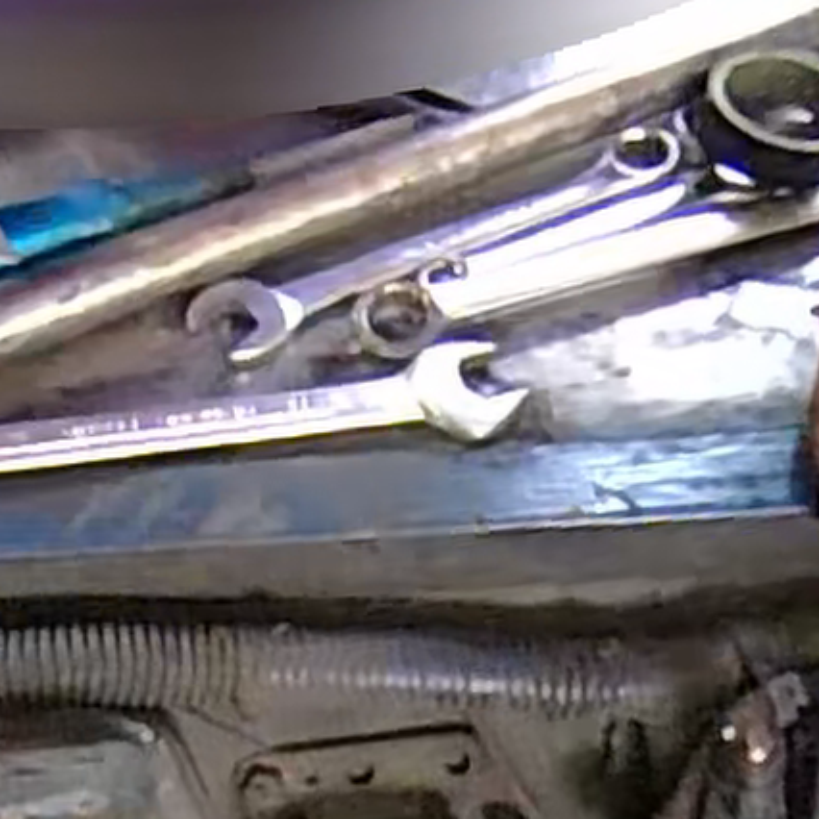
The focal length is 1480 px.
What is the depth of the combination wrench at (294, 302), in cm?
39.7
